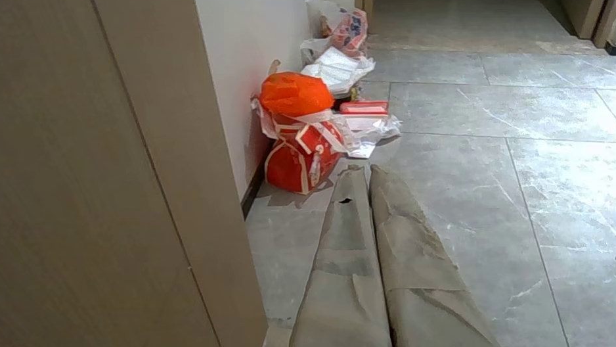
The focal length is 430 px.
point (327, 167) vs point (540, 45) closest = Point (327, 167).
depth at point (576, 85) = 1.69 meters.
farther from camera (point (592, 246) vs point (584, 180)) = Point (584, 180).
